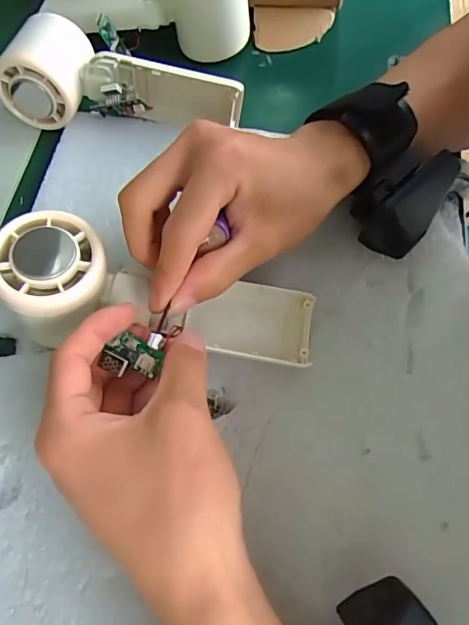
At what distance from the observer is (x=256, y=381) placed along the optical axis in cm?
25.8

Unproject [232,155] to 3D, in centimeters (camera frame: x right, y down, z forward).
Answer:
(-0.2, -6.8, 20.4)

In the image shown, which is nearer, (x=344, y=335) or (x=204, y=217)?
(x=204, y=217)

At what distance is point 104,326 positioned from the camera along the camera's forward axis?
0.209 m

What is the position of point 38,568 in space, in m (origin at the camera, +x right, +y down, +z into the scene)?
(-0.091, 0.119, 0.210)

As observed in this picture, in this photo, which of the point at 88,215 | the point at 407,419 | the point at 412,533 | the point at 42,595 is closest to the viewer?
the point at 42,595

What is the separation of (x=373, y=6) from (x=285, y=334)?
0.343m

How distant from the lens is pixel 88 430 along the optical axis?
172 mm

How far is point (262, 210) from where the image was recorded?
22.3 centimetres

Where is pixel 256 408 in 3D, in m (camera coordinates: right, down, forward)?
(0.011, 0.051, 0.252)

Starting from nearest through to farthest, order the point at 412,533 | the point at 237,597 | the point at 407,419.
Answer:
1. the point at 237,597
2. the point at 412,533
3. the point at 407,419

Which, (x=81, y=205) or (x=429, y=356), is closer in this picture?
(x=429, y=356)

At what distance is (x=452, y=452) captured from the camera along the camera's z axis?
0.247 m

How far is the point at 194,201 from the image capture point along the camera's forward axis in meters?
0.206

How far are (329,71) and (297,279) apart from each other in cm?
22.3

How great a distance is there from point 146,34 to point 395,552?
0.381 metres

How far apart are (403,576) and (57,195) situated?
11.18 inches

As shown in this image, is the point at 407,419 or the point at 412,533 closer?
the point at 412,533

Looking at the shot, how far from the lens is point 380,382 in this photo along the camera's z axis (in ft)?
0.849

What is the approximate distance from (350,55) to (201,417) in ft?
1.194

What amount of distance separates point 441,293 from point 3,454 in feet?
0.837

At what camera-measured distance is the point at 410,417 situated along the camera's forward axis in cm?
25.2

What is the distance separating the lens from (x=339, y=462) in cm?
24.2
